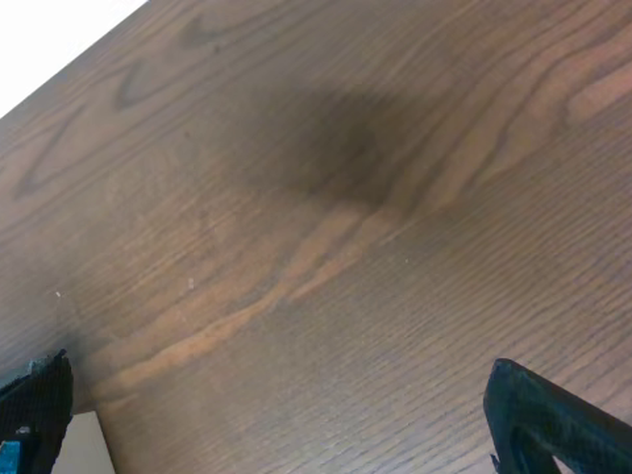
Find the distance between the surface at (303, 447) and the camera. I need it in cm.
28.4 centimeters
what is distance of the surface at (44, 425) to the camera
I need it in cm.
8.1 centimeters
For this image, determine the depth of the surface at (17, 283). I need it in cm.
37.9 centimeters
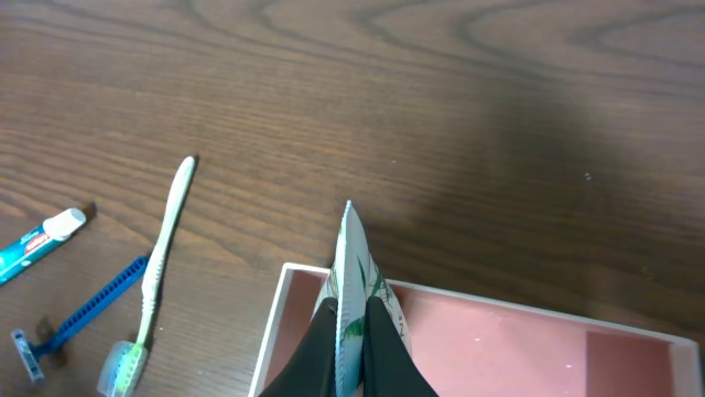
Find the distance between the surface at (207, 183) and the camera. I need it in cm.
31.2 centimeters
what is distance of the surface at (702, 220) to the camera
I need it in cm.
25.1 centimeters
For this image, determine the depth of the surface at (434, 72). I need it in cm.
31.6 centimeters
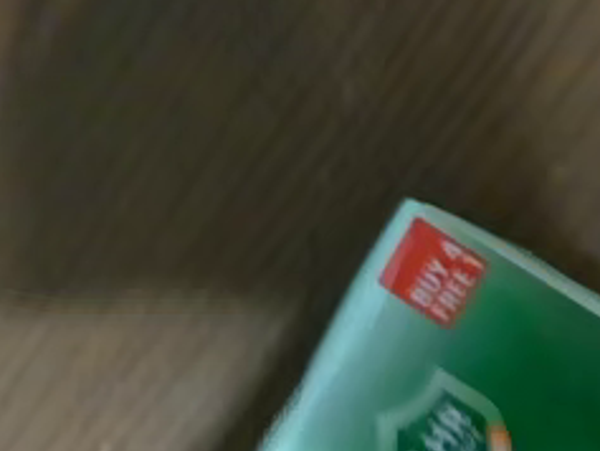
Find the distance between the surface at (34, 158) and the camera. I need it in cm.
16.1 centimeters
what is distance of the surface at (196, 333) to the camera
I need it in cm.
15.5 centimeters
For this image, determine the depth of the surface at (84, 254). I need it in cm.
16.0 centimeters
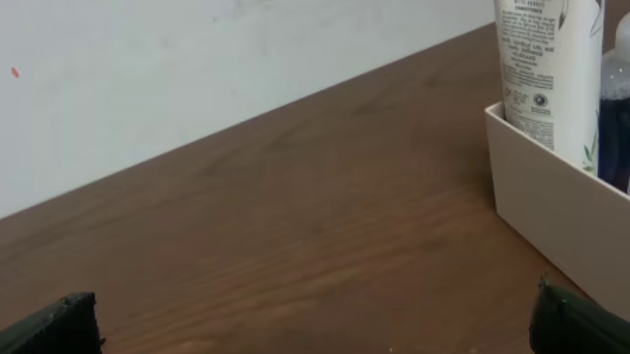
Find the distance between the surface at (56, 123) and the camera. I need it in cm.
56.6 centimeters
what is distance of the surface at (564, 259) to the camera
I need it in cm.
28.2 centimeters
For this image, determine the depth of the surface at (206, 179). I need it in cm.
52.8 centimeters
